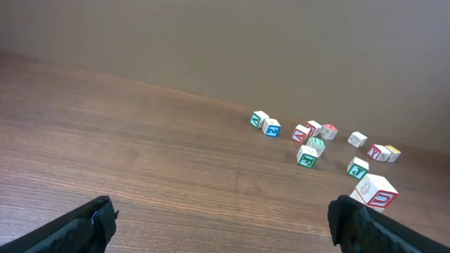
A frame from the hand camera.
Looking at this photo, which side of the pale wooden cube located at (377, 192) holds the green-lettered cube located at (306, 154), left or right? left
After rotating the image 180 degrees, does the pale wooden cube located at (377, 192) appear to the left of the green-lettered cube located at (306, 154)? yes
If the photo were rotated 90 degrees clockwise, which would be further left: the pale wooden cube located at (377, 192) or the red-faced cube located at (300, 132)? the pale wooden cube
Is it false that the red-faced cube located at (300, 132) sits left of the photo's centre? yes
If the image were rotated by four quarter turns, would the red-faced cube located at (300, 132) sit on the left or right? right
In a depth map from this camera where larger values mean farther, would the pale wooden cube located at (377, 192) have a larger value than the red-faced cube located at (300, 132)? no
